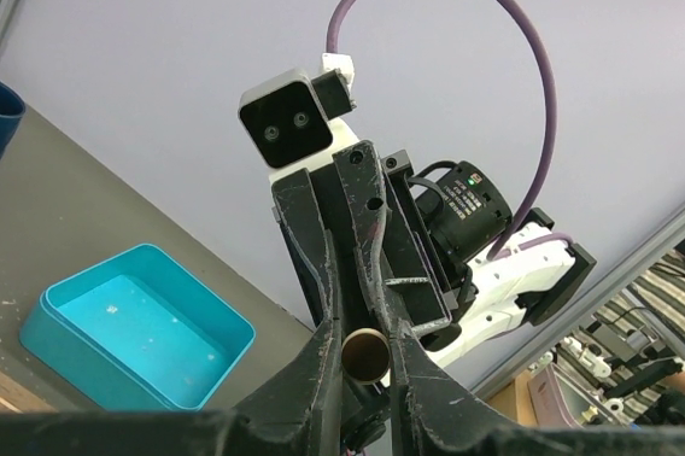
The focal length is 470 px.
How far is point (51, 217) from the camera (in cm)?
59.2
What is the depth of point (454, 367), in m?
0.867
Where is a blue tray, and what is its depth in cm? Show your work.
Position in the image: (130, 329)
Edges: (68, 279), (213, 393)
Size in the image = √((213 − 68)² + (393 − 279)²) = 184 px
True size ≈ 20.2 cm
Depth = focal length × true size / size in the image = 470 × 20.2 / 184 = 51.6 cm
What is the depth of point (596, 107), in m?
0.678
